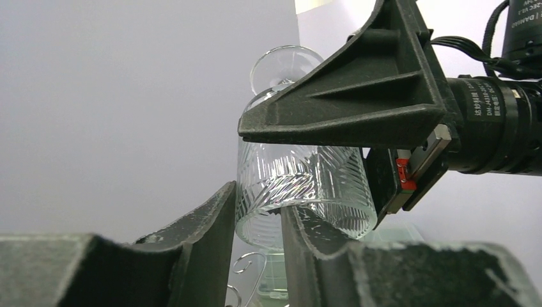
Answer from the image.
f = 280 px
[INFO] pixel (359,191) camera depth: 5.1 inches
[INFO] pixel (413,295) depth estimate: 1.2 inches
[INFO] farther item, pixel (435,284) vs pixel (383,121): pixel (383,121)
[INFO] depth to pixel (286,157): 5.0 inches
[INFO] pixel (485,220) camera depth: 25.8 inches
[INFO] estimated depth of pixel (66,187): 20.3 inches
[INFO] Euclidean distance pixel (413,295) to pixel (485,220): 32.0 inches
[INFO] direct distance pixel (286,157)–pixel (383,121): 1.7 inches
